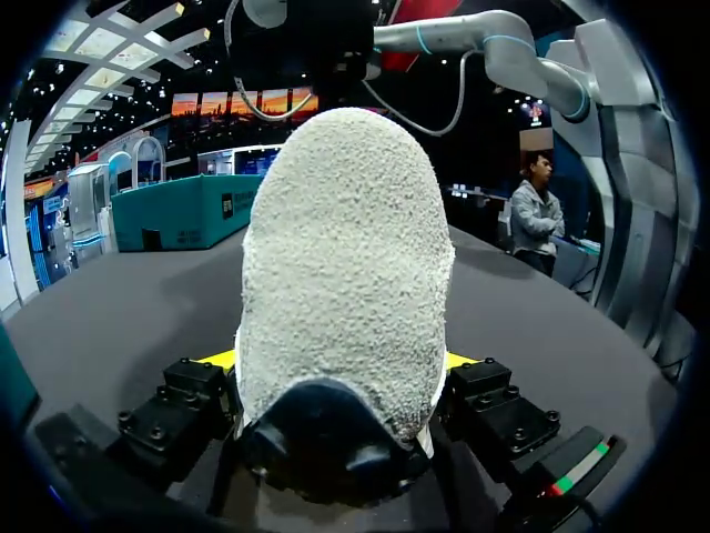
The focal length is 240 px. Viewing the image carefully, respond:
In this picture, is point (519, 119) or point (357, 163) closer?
point (357, 163)

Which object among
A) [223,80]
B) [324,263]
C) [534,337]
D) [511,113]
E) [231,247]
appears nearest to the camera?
[324,263]

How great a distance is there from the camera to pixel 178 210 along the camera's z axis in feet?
1.18

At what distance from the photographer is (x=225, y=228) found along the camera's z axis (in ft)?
1.53

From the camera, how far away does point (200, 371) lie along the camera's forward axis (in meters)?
0.07

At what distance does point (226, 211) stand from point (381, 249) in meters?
0.50

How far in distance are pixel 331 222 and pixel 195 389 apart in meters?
0.07

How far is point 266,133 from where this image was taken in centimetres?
429.1

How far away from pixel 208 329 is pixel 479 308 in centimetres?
26.7

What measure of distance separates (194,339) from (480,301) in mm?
287

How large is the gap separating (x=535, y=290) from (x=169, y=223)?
0.64 metres

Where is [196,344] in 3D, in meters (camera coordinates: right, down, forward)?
(-0.119, 0.064, 0.153)

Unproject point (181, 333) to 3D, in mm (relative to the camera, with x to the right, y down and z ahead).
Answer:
(-143, 60, 162)

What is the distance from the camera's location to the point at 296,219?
0.07m

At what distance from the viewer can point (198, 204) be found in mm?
363

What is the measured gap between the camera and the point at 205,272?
29.1cm

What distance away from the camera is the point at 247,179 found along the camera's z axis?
0.58m

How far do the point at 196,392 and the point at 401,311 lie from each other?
0.07 meters

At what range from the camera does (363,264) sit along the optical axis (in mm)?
65

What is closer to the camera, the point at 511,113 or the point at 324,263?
the point at 324,263

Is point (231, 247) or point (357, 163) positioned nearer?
point (357, 163)

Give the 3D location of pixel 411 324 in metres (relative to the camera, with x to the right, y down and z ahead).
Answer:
(0.018, 0.017, 0.063)

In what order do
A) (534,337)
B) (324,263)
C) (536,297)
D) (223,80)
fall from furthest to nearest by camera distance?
1. (223,80)
2. (536,297)
3. (534,337)
4. (324,263)
